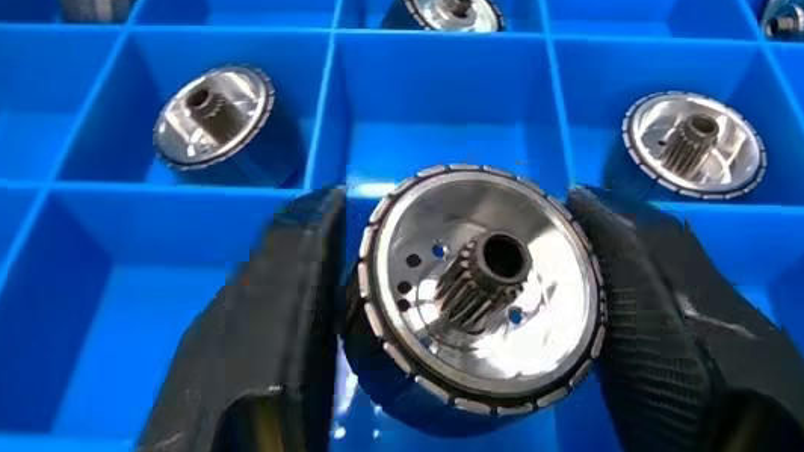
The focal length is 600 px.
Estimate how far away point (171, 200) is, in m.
0.124
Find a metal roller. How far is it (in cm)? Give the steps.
Location: (473, 321)
Opposite edges: (348, 300), (603, 300)
Apparent size = 603 - 348 = 255 px
Actual size: about 3.3 cm
Distance from the camera = focal length * actual size / apparent size = 600 * 3.3 / 255 = 7.8 cm
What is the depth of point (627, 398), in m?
0.076
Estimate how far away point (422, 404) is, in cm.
7.4
